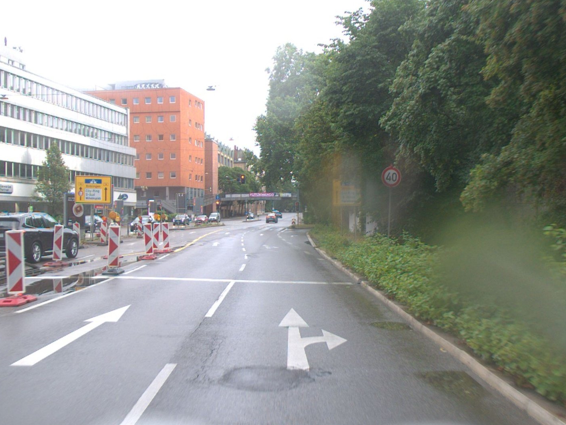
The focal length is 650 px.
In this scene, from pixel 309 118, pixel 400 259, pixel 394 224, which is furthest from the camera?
pixel 309 118

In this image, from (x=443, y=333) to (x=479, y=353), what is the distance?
4.28ft

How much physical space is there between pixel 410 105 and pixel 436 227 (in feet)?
37.2

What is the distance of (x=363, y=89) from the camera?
24.8 m

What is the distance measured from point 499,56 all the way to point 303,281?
8857 mm

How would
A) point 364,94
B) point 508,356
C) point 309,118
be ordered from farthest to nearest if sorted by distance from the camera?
1. point 309,118
2. point 364,94
3. point 508,356

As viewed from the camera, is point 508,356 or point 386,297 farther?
point 386,297

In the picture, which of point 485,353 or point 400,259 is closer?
point 485,353

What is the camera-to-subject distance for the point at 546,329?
19.9ft

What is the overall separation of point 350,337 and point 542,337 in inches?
146

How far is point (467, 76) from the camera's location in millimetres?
14274

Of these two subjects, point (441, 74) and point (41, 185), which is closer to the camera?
point (441, 74)

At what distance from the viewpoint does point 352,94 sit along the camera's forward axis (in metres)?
25.3

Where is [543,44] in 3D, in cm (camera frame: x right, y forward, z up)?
(410, 1012, 251)

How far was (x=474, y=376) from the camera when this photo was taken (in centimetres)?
730

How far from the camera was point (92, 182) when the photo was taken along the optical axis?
36.8 m

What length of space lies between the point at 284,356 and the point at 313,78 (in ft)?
122

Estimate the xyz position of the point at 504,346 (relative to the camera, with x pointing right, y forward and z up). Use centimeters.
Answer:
(210, 611, -121)

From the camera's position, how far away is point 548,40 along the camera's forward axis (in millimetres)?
8324

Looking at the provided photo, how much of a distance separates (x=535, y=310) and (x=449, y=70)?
362 inches

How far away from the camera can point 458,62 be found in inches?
570

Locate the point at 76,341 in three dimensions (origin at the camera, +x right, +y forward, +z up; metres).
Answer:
(-2.54, 8.03, -1.52)

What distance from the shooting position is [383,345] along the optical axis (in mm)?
8205
